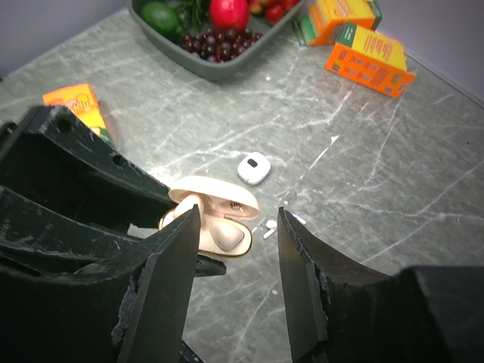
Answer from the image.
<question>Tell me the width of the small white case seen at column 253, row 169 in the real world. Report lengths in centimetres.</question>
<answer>5.3cm</answer>
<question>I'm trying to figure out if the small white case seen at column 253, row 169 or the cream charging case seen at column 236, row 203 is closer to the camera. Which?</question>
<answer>The cream charging case</answer>
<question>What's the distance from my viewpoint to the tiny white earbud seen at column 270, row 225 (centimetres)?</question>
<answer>47.2cm</answer>
